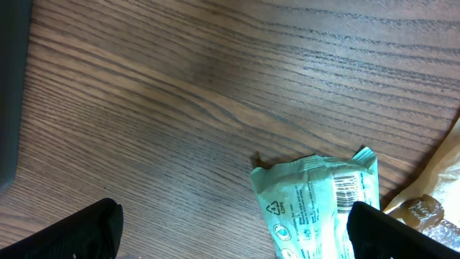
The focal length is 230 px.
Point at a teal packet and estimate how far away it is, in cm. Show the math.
Location: (309, 189)
Opposite edges: (264, 217), (378, 199)
Size in the image = sqrt((378 - 264)^2 + (217 - 199)^2) = 115 px
True size: about 7.2 cm
Distance from the camera = focal length * true size / size in the image = 230 * 7.2 / 115 = 14.4 cm
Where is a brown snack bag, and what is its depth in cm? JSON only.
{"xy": [424, 207], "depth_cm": 14.3}
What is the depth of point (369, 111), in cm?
14.9
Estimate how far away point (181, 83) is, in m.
0.16
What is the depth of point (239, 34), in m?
0.14
